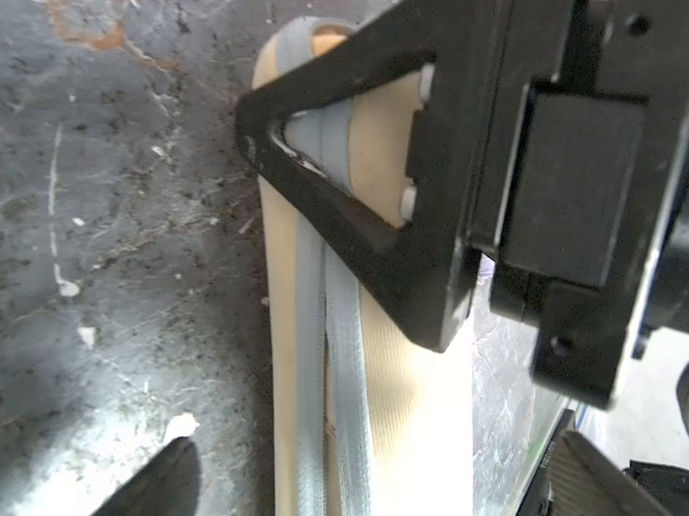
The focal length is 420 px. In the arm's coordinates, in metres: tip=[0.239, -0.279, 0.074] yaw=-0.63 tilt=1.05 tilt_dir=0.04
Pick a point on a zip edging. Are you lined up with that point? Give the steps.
Zip edging: at (341, 321)
Spot straight below the gripper: (213, 410)
Gap right in the picture ≈ 0.008 m
Gap up in the picture ≈ 0.028 m
Picture right, in the arm's axes = (cos(yaw), sin(yaw)) = (cos(-0.63), sin(-0.63)) = (0.808, -0.589)
Picture up, in the arm's axes = (-sin(yaw), cos(yaw)) = (0.589, 0.808)
Move = gap right × picture right + gap up × picture up = 0.008 × (0.808, -0.589) + 0.028 × (0.589, 0.808) = (0.023, 0.018) m
Goal = tip + move = (0.239, -0.279) + (0.023, 0.018) = (0.262, -0.261) m
Distance to move = √(0.023² + 0.018²) = 0.029 m
Lined up (within 0.02 m)? 0.029 ≥ 0.02, so no
